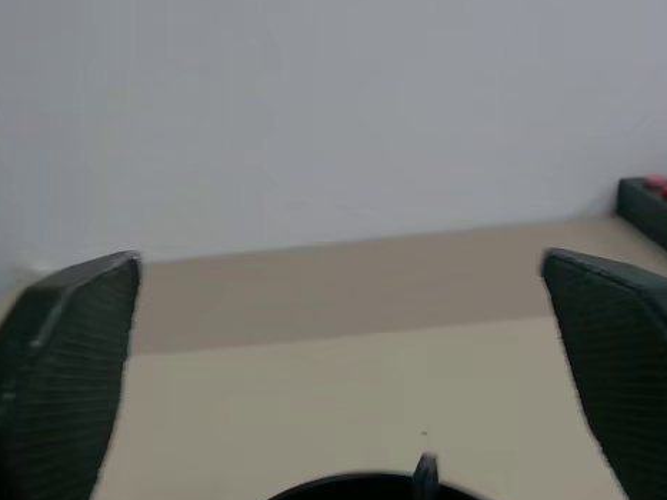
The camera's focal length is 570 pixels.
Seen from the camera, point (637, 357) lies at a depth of 76 mm.
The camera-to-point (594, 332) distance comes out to 87 mm.
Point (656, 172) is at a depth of 632 mm.
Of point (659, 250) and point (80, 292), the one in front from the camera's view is point (80, 292).
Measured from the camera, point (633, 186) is 603 mm away.
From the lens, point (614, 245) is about 571 mm away.
